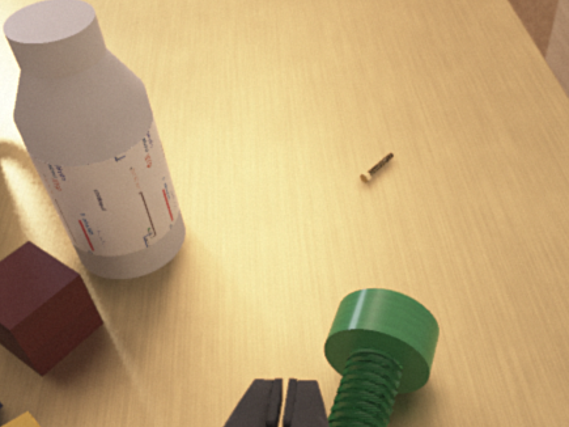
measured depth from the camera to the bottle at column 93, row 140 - 236 millimeters
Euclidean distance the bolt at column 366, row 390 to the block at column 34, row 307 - 122 millimeters
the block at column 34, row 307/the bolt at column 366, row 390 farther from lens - the block
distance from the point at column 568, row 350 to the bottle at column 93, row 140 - 191 millimeters
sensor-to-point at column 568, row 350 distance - 239 millimeters
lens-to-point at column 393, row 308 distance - 214 millimeters
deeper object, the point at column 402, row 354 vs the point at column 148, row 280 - the point at column 148, row 280
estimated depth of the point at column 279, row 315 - 264 millimeters
